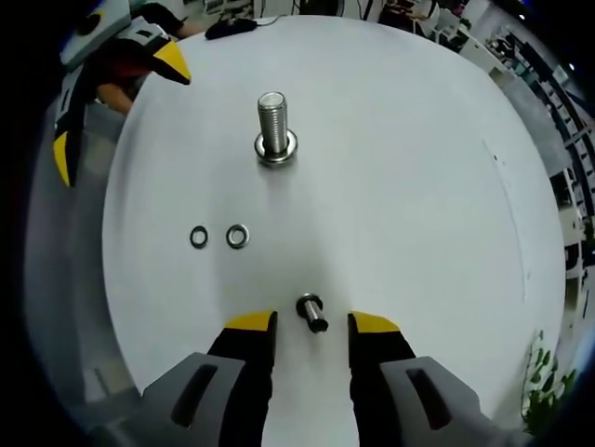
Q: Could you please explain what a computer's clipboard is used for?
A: It temporarily holds copied or cut content so that it can be pasted somewhere else.
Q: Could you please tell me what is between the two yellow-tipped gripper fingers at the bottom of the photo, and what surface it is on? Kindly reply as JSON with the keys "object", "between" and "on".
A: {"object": "small bolt", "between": "two yellow-tipped gripper fingers", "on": "white table"}
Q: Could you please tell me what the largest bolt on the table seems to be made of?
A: It seems to be made of shiny, silver-coloured metal, probably steel.
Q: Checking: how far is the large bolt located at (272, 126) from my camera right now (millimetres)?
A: 118
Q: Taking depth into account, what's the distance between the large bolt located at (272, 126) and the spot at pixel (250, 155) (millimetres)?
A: 55
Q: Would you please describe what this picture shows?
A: A wide-angle view shows a white table holding a large bolt, a smaller bolt and two small metal rings, with black and yellow-tipped gripper fingers at the bottom, another gripper at the upper left, and a cluttered room in the background.
